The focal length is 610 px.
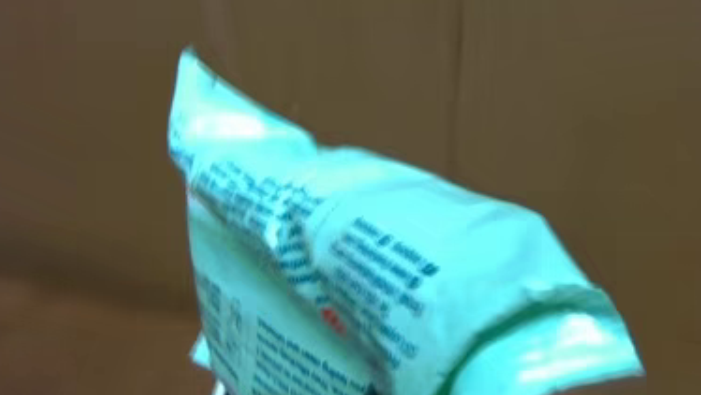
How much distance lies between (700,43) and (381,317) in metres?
0.269

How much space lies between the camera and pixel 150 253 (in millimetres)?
531

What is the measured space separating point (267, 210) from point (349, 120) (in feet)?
0.907

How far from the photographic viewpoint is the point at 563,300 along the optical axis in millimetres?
78

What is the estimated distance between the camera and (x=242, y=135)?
122mm

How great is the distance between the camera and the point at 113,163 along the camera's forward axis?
1.555 feet

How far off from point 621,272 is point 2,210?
508mm

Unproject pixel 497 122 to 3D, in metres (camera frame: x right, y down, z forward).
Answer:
(0.085, -0.043, 0.343)

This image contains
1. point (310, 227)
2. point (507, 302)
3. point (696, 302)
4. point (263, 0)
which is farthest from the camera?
point (696, 302)

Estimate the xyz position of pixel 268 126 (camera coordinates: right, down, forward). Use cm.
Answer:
(-1.6, -1.4, 12.4)

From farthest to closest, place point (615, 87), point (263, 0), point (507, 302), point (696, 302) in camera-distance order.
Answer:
point (696, 302), point (263, 0), point (615, 87), point (507, 302)

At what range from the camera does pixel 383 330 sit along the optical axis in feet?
0.271

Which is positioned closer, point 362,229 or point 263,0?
point 362,229

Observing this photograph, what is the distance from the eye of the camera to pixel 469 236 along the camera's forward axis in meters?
0.085

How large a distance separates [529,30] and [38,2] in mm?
299

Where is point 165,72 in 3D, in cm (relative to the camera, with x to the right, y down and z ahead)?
(-11.4, -7.9, 39.9)

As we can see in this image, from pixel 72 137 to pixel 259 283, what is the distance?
0.409m

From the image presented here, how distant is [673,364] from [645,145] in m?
0.196

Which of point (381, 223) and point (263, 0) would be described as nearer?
point (381, 223)

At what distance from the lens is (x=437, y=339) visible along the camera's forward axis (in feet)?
0.253

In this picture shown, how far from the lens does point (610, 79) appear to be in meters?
0.303

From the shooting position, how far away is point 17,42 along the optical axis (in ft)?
1.396

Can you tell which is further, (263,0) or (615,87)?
(263,0)
